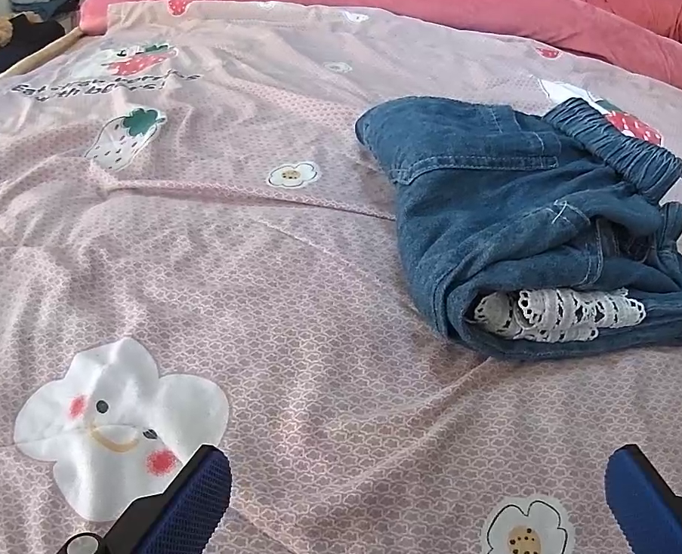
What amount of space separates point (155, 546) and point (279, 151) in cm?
28.8

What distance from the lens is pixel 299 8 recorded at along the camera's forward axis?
636 mm

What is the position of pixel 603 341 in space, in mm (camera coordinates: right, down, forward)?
(119, 28, 186)

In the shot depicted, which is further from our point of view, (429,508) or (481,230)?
(481,230)

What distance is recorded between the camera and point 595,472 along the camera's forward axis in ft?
0.469

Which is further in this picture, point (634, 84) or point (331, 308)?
point (634, 84)

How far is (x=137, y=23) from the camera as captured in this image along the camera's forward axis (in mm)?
676

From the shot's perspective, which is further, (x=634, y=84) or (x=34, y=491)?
(x=634, y=84)

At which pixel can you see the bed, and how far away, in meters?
(264, 312), 0.198 meters

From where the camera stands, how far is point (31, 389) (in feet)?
0.530

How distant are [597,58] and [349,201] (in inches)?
27.07

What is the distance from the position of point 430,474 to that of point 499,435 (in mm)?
32

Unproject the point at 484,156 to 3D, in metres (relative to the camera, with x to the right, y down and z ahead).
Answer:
(0.069, -0.061, 0.216)

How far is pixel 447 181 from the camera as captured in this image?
8.25 inches

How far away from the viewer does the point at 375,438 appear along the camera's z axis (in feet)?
0.507

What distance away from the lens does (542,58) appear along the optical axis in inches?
22.10

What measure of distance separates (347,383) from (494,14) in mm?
720

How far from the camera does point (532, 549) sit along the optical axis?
126 millimetres
